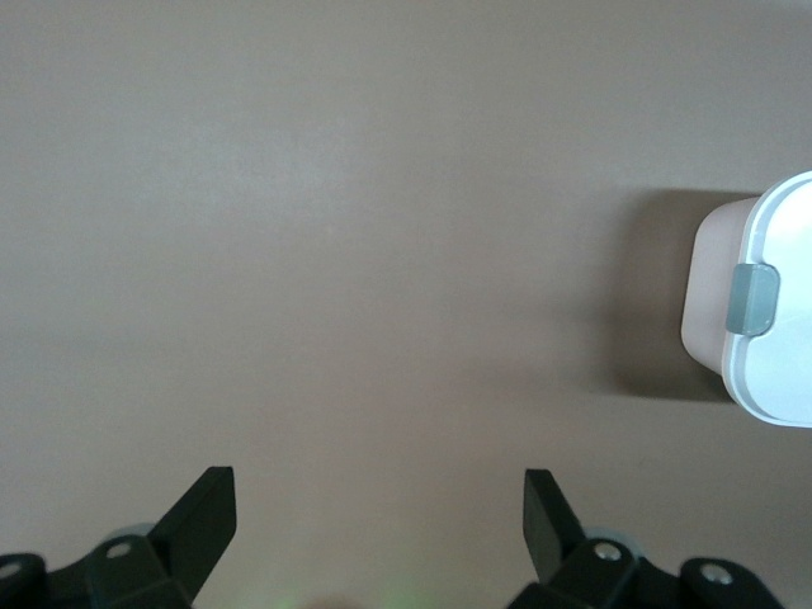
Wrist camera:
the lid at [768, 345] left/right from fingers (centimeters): 34.2 right
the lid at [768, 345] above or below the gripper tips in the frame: above
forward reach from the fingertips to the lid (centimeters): 29.0
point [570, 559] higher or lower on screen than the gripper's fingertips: lower
